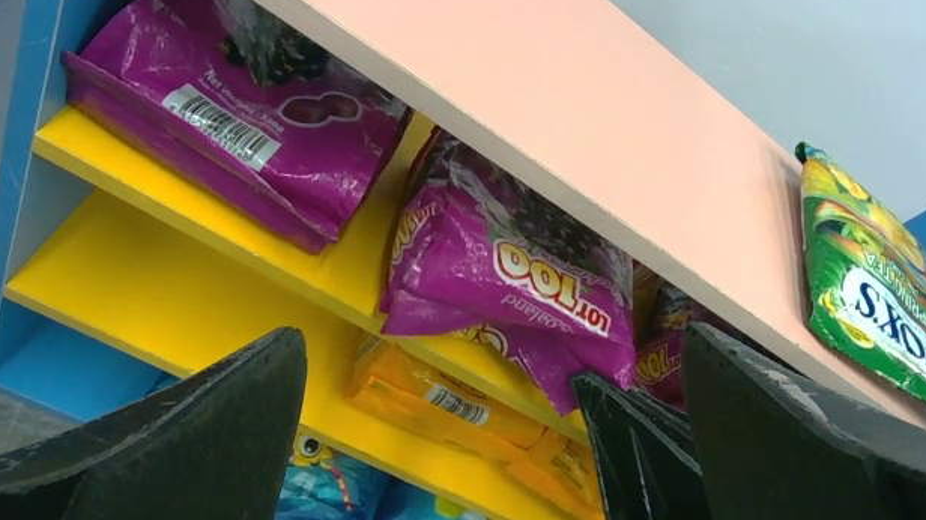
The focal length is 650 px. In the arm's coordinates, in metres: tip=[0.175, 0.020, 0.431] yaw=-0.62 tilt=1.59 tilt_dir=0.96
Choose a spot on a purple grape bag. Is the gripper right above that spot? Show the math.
Purple grape bag: pixel (287, 143)
Spot straight below the gripper: (433, 384)
Error right in the image ~ -0.038 m
Error up in the image ~ 0.148 m
Image right, in the arm's axes = (cos(yaw), sin(yaw)) = (cos(-0.62), sin(-0.62)) = (0.814, -0.581)
Image up, in the arm's axes = (-sin(yaw), cos(yaw)) = (0.581, 0.814)
Move = error right * image right + error up * image up = -0.038 * (0.814, -0.581) + 0.148 * (0.581, 0.814) = (0.055, 0.143) m
Target = tip + move = (0.175, 0.020) + (0.055, 0.143) = (0.230, 0.163) m
Length of the move = sqrt(0.055**2 + 0.143**2) = 0.153 m
Lined up (within 0.02 m)? 0.153 >= 0.02, so no
